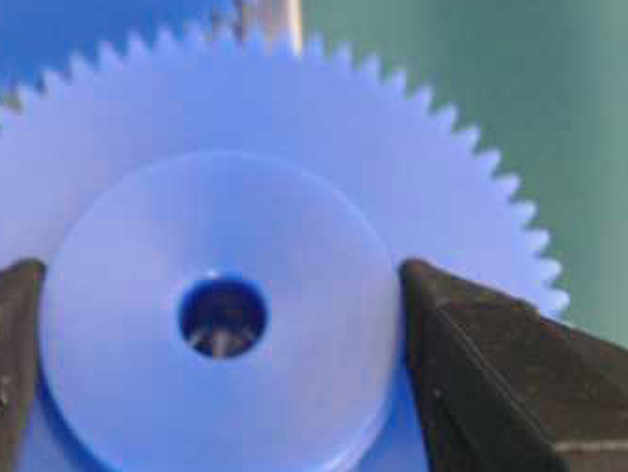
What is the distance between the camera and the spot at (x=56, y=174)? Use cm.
~16.3 cm
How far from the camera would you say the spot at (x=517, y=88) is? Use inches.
~9.2 in
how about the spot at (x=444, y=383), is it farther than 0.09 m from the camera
yes
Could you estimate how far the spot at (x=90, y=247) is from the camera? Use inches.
~6.1 in
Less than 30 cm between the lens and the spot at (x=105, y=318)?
yes
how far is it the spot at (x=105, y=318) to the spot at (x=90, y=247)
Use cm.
~1.0 cm
